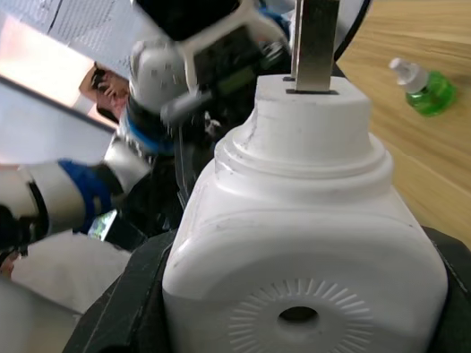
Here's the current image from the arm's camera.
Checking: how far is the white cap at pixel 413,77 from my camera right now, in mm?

360

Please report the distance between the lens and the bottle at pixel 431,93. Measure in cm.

37.1

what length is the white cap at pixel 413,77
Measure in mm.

44

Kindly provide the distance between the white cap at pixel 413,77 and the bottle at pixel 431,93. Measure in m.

0.030

